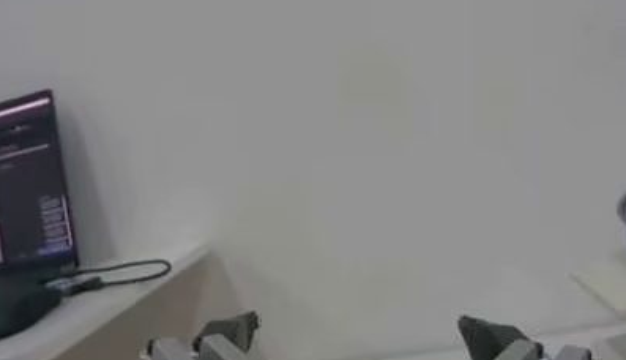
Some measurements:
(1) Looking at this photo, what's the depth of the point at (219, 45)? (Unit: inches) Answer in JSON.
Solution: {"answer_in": 28.0}
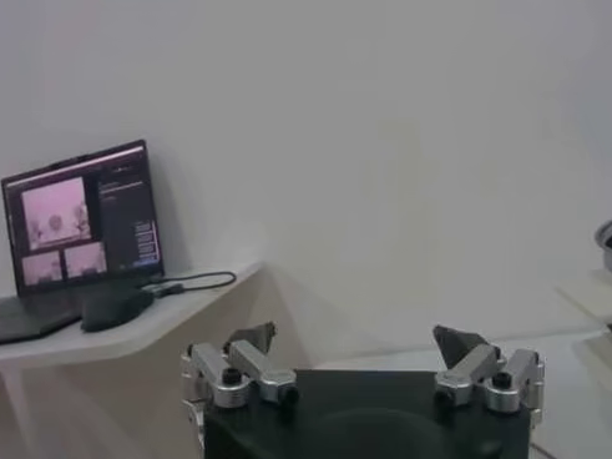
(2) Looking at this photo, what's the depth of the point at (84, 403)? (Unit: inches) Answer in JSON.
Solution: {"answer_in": 37.4}
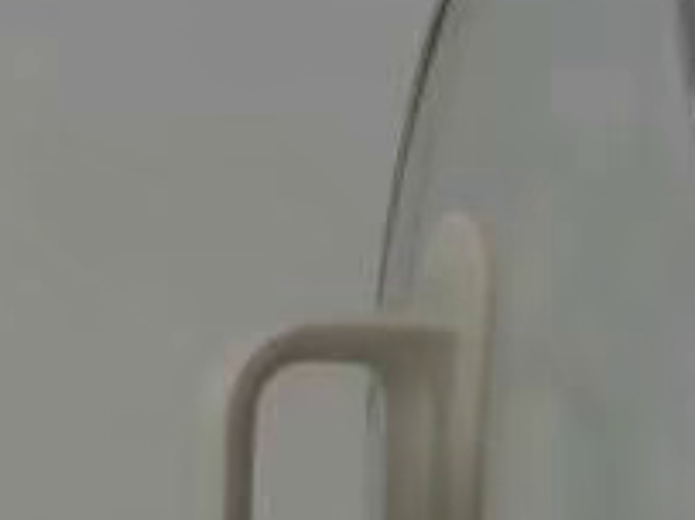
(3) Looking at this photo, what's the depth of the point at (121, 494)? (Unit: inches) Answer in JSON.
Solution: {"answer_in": 22.0}
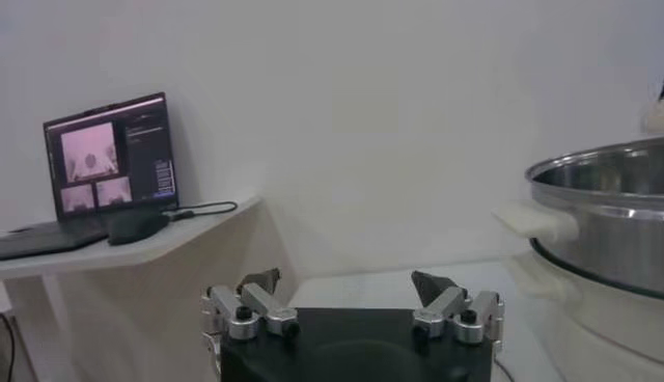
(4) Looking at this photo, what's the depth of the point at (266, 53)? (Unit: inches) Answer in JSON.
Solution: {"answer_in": 27.8}
